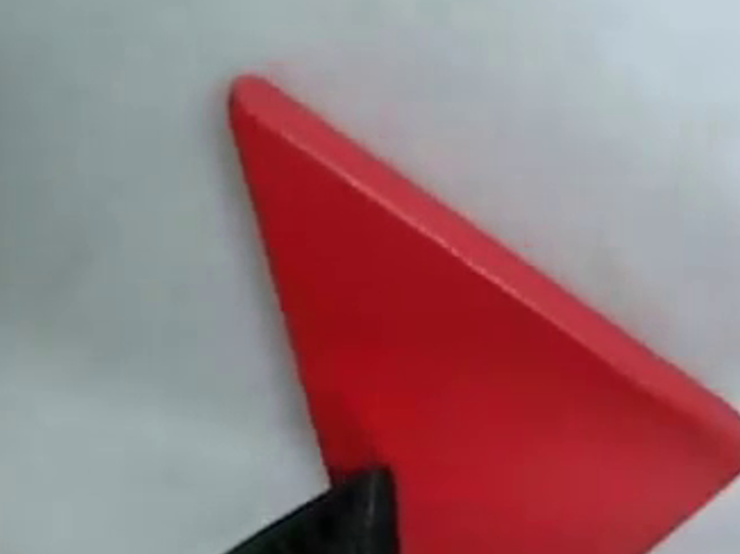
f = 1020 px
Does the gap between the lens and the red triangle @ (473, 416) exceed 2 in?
yep
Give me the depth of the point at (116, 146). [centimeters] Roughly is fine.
approximately 11 cm
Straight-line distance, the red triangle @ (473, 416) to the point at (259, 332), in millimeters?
approximately 26 mm
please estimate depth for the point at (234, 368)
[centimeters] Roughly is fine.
approximately 12 cm
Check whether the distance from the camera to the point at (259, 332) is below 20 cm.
yep
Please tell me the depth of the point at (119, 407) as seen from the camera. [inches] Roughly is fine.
approximately 5 in
